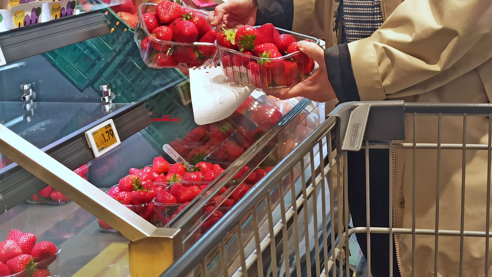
range the jacket cuff seen at 341,73 to the metal bracket seen at 369,122: 0.2 m.
the punnet of strawberries seen at 264,56 longest visible dimension: 0.2 m.
farther one between the metal bracket seen at 369,122 and the punnet of strawberries seen at 264,56: The punnet of strawberries.
